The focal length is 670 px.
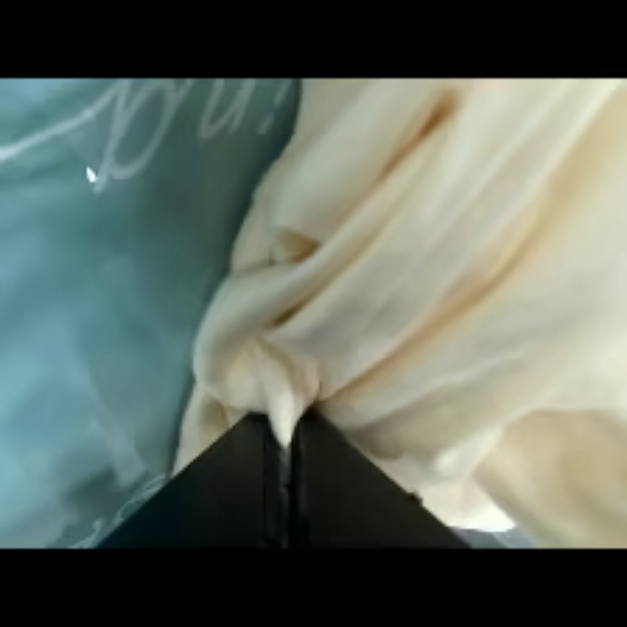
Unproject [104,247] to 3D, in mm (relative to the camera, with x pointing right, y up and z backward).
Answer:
(-36, 15, -131)

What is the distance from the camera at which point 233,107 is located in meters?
0.13

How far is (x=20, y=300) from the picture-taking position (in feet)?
0.41

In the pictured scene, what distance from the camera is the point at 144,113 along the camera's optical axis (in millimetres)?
121

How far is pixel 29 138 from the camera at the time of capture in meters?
0.11

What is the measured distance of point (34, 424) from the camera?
5.57 inches

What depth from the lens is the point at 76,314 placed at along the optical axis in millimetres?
135

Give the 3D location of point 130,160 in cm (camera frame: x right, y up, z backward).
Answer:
(-3.0, 3.0, -12.4)

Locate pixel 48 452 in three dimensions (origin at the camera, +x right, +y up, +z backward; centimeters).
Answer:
(-5.3, -2.8, -14.8)

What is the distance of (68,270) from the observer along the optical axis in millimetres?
128

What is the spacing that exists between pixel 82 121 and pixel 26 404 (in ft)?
0.19

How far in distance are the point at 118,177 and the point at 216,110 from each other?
2.3 cm

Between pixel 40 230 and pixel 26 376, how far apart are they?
32 mm

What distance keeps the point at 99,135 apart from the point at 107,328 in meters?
0.04

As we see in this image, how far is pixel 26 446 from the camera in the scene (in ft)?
0.47

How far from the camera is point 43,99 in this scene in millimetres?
107
